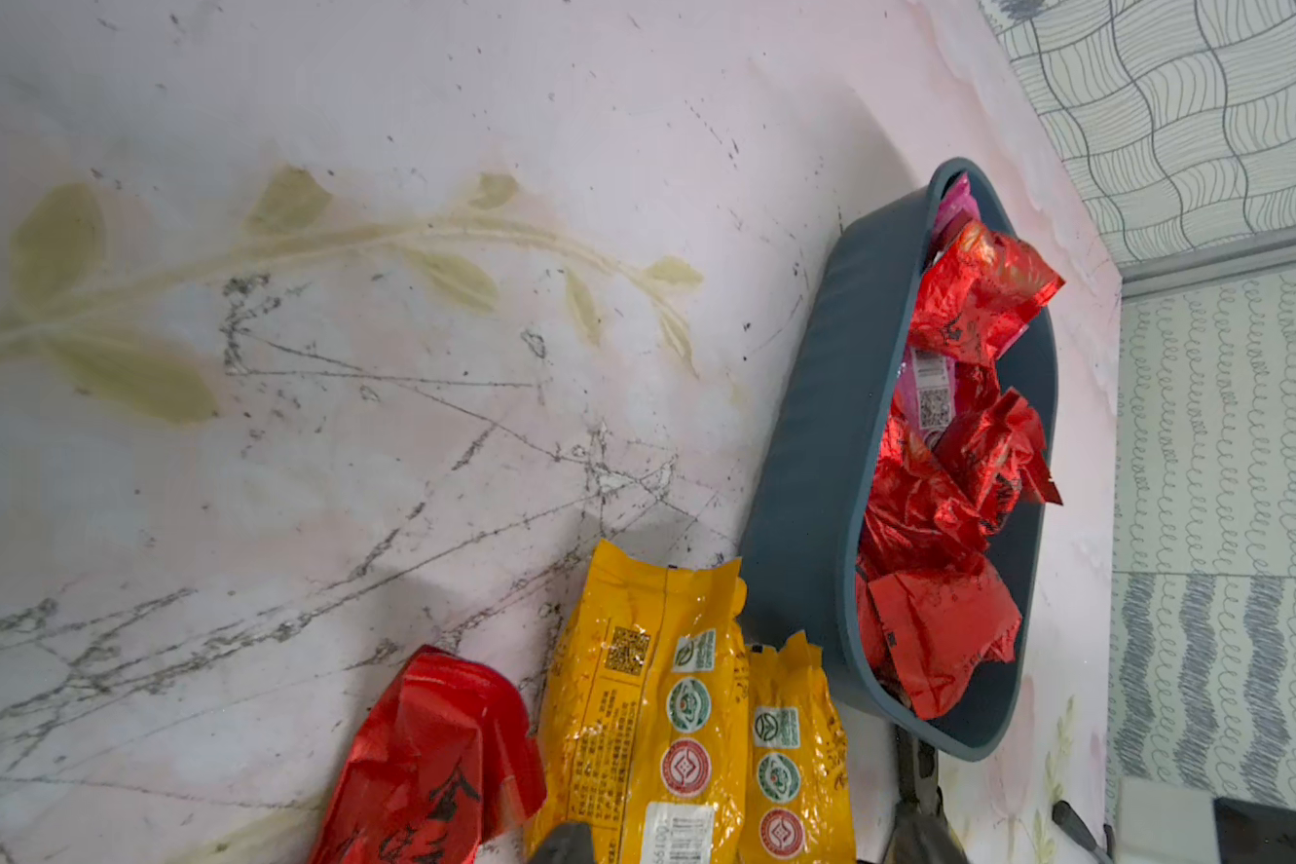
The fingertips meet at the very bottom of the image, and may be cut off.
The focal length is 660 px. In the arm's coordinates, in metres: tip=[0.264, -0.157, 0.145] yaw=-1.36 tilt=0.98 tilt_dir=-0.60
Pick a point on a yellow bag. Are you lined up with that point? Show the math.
Yellow bag: at (643, 734)
Spot straight below the gripper: (448, 747)
Offset right in the image ≈ 0.055 m
Offset up in the image ≈ -0.005 m
Image right, in the arm's axes = (cos(yaw), sin(yaw)) = (cos(-1.36), sin(-1.36)) = (0.209, -0.978)
Image up, in the arm's axes = (-sin(yaw), cos(yaw)) = (0.978, 0.209)
Move = offset right × image right + offset up × image up = 0.055 × (0.209, -0.978) + (-0.005) × (0.978, 0.209) = (0.007, -0.055) m
New position = tip + move = (0.264, -0.157) + (0.007, -0.055) = (0.271, -0.212) m
Length of the move = √(0.007² + (-0.055)²) = 0.055 m
Lined up (within 0.02 m)? 0.055 ≥ 0.02, so no
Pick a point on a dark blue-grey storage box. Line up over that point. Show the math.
Dark blue-grey storage box: at (831, 422)
Spot straight below the gripper: (448, 747)
Offset right in the image ≈ 0.138 m
Offset up in the image ≈ 0.097 m
Image right, in the arm's axes = (cos(yaw), sin(yaw)) = (cos(-1.36), sin(-1.36)) = (0.209, -0.978)
Image up, in the arm's axes = (-sin(yaw), cos(yaw)) = (0.978, 0.209)
Move = offset right × image right + offset up × image up = 0.138 × (0.209, -0.978) + 0.097 × (0.978, 0.209) = (0.124, -0.115) m
New position = tip + move = (0.264, -0.157) + (0.124, -0.115) = (0.388, -0.272) m
Length of the move = √(0.124² + (-0.115)²) = 0.169 m
Lined up already (within 0.02 m)? 0.169 ≥ 0.02, so no
